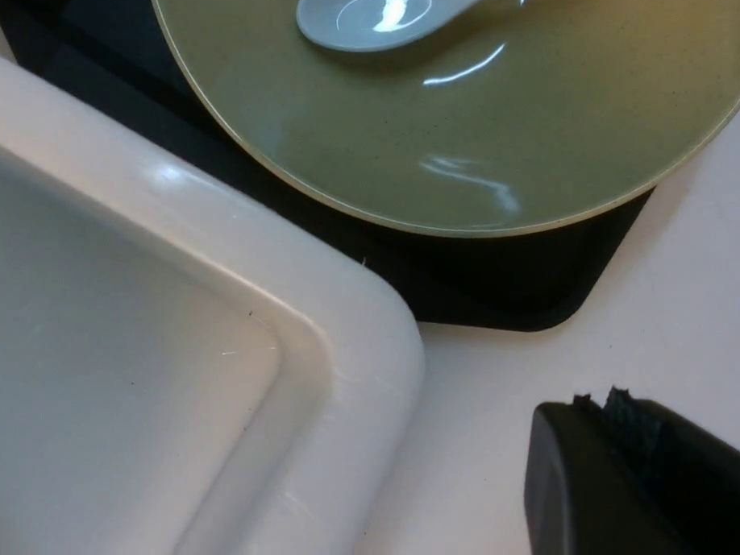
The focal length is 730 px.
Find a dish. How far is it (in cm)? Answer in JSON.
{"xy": [486, 133], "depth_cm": 29.9}
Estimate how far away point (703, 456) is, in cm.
9.7
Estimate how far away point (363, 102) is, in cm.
31.2
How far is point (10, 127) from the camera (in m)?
0.19
